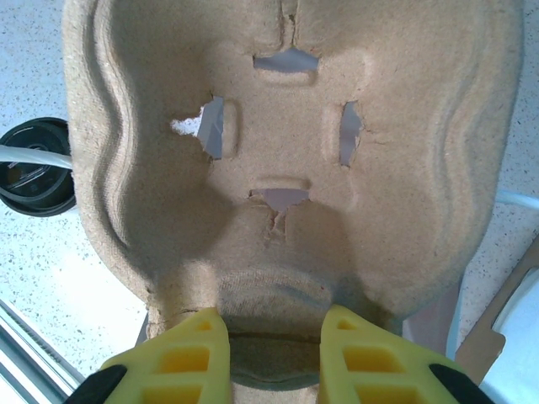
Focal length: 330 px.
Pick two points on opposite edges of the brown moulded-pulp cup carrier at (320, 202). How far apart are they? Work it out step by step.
Real size ≈ 10.5 cm
Edges: (77, 202), (493, 202)
Size in the image = 493 - 77 = 416 px
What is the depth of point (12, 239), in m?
0.389
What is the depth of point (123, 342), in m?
0.364
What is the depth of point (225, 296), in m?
0.087
